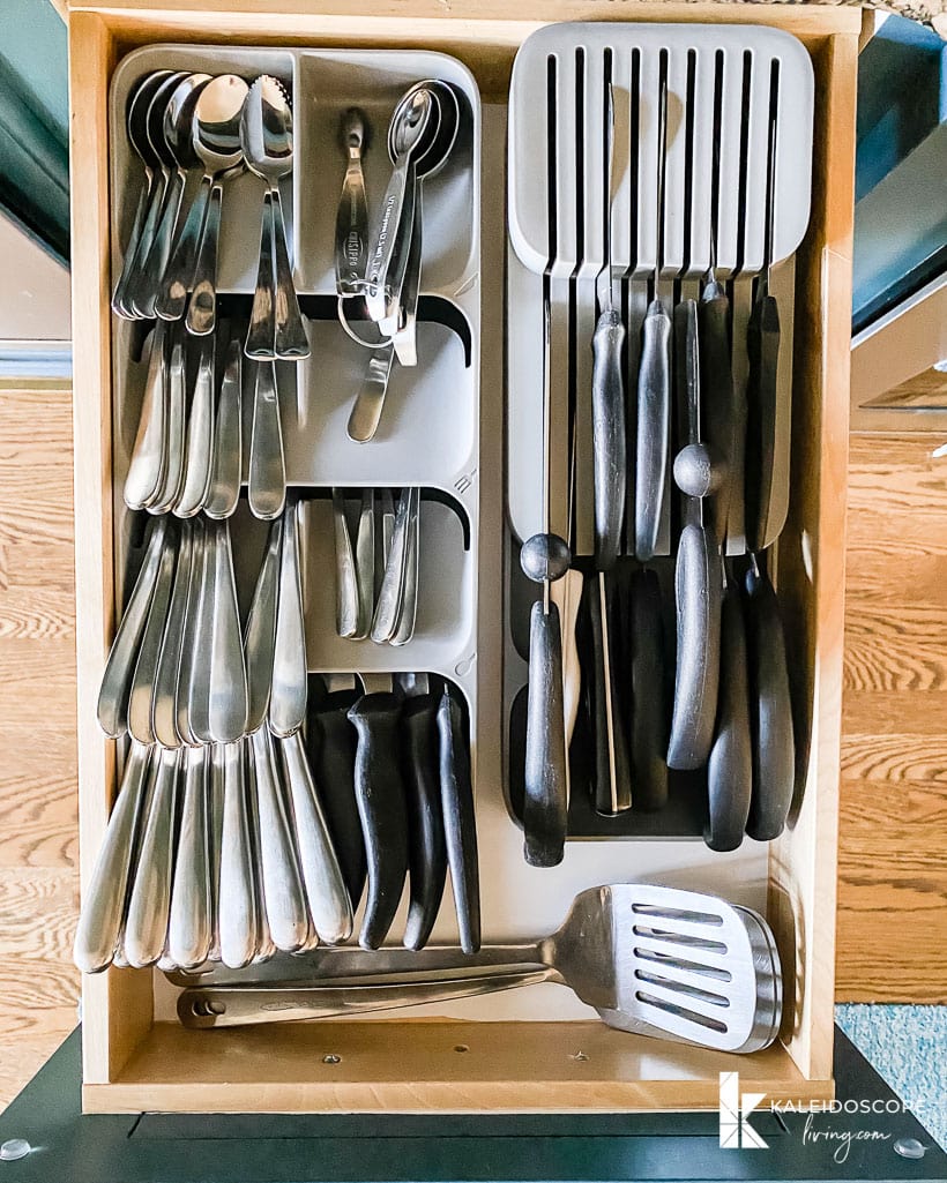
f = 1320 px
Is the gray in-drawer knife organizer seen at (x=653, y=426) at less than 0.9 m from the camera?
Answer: Yes.
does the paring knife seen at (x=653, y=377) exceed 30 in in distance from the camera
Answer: No.
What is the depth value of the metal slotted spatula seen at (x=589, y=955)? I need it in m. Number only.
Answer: 0.693
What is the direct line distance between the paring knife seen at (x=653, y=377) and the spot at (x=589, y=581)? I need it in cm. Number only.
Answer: 10.9
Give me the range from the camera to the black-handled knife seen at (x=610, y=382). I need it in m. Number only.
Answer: 0.628
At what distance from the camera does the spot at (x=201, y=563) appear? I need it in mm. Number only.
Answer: 651
